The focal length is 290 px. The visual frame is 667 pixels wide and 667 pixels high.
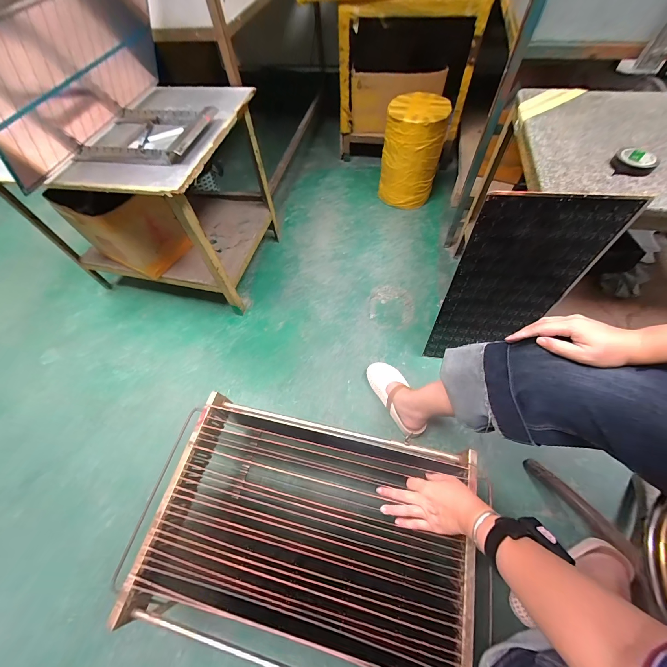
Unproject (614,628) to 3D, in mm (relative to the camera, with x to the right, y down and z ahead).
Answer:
(233, 245, 239)

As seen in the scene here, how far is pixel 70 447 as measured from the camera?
0.812 m

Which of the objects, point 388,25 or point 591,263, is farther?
point 388,25

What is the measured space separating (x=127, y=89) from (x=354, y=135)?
954 millimetres

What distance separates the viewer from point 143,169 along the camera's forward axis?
0.598 m

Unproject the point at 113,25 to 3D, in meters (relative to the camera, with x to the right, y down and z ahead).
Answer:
(-0.525, -0.734, 0.686)

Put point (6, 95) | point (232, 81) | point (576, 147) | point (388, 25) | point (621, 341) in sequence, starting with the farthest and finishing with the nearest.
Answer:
1. point (388, 25)
2. point (232, 81)
3. point (576, 147)
4. point (6, 95)
5. point (621, 341)

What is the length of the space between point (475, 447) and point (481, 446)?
1.7cm

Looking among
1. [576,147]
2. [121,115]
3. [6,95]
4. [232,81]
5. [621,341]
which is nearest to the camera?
[621,341]

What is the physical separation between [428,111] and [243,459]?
4.063 feet

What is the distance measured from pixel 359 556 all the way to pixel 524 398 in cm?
36.9

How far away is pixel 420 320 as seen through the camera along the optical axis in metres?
0.965

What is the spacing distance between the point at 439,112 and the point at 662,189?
0.781 metres

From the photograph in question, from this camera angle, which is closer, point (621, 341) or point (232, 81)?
point (621, 341)

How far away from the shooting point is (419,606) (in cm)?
44.1

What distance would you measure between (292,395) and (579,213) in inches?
29.85

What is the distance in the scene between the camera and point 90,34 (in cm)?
54.3

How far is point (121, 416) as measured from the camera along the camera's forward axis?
84.8 centimetres

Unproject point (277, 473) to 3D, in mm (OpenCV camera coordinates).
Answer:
(-107, 266, 547)

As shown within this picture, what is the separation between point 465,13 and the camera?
1068 millimetres

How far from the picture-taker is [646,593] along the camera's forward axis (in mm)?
526

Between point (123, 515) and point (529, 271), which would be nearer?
point (529, 271)

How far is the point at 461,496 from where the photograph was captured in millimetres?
456
